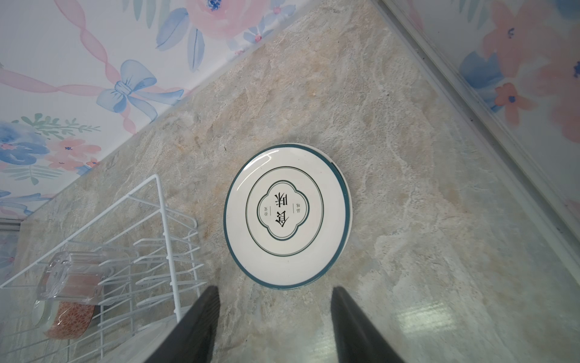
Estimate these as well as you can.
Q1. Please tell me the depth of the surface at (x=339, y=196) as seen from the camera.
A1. 247 millimetres.

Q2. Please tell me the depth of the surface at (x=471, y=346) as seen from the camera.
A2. 190 millimetres.

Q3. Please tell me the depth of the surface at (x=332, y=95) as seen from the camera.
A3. 308 millimetres.

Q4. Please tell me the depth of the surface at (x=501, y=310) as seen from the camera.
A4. 188 millimetres.

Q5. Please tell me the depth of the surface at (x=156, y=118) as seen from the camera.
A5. 499 millimetres.

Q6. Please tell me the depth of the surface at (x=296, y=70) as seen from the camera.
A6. 347 millimetres.

